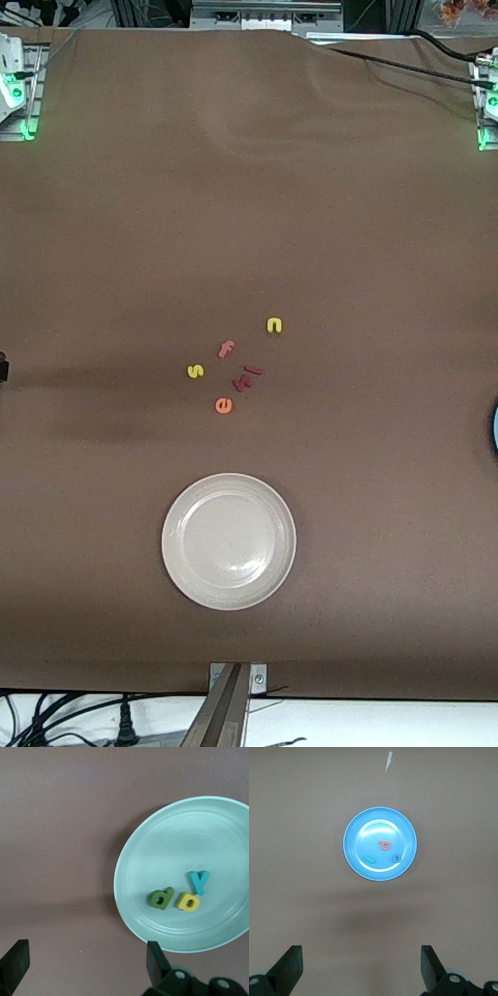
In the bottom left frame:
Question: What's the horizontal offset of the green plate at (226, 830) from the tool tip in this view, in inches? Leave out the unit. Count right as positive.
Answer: 6.3

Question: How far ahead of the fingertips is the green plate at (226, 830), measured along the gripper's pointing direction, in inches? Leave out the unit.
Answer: 3.4

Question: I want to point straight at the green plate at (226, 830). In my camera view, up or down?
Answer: up

